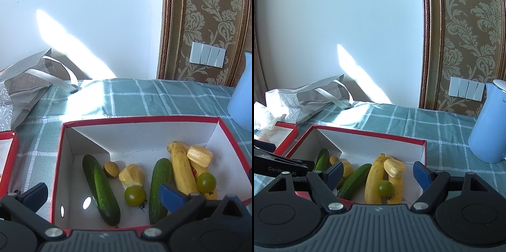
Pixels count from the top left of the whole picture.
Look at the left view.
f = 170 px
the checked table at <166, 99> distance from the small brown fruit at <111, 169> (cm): 29.9
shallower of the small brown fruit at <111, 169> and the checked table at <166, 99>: small brown fruit
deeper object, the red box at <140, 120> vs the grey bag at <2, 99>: grey bag
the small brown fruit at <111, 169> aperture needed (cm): 2.8
